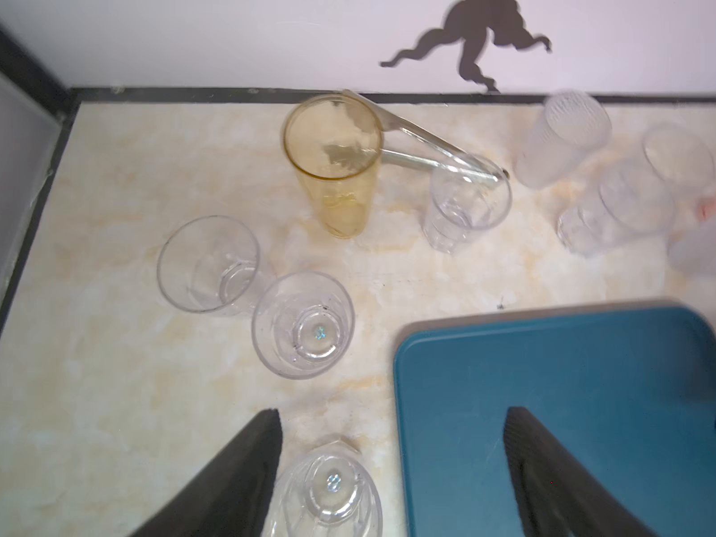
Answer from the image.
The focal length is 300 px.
For the surface at (x=341, y=353) and the surface at (x=295, y=198), which is farther from the camera?
[A] the surface at (x=341, y=353) [B] the surface at (x=295, y=198)
[B]

distance from camera to the surface at (x=111, y=292)?
[A] 15.8 centimetres [B] 10.5 centimetres [C] 35.5 centimetres [D] 23.7 centimetres
[C]

What's the distance to the surface at (x=324, y=361) from the camera position?
[A] 62.6 centimetres [B] 32.3 centimetres
[B]

How far does the surface at (x=178, y=84) lie from the point of view of this shot?
[A] 20.7 centimetres [B] 9.4 centimetres [C] 4.3 centimetres [D] 45.4 centimetres
[D]

Depth reading at the surface at (x=480, y=369)?
[A] 31.3 centimetres [B] 60.5 centimetres [C] 16.2 centimetres
[A]

Estimate the distance between the camera and the surface at (x=437, y=411).
[A] 30.3 centimetres [B] 47.0 centimetres
[A]

